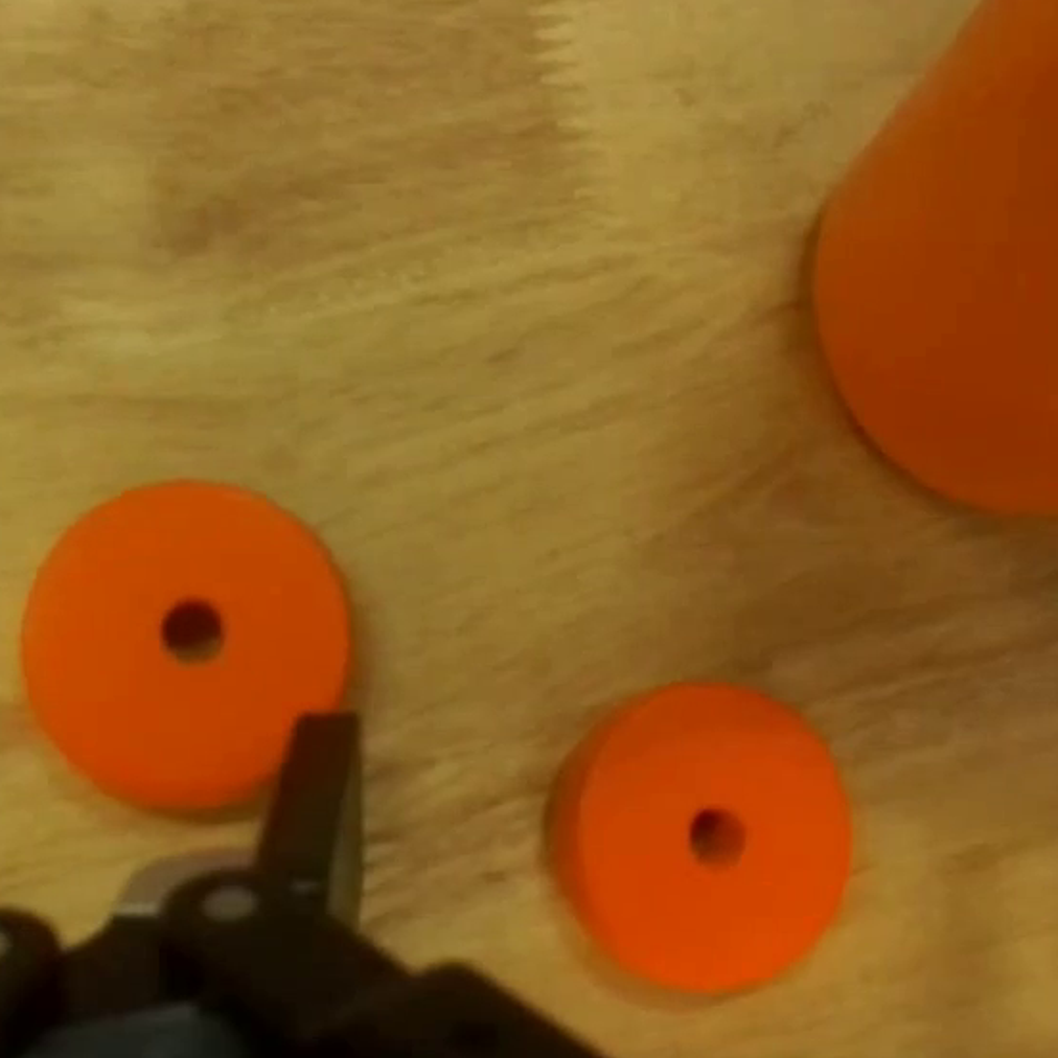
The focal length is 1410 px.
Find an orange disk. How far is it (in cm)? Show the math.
Location: (188, 635)
Edges: (71, 764), (291, 518)
Span in pixels = sqrt((291 - 71)^2 + (764 - 518)^2) = 330 px
True span: about 3.6 cm
Distance = focal length * true span / span in pixels = 1410 * 3.6 / 330 = 15.4 cm
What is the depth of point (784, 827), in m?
0.170
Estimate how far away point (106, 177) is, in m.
0.171
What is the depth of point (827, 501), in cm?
18.9
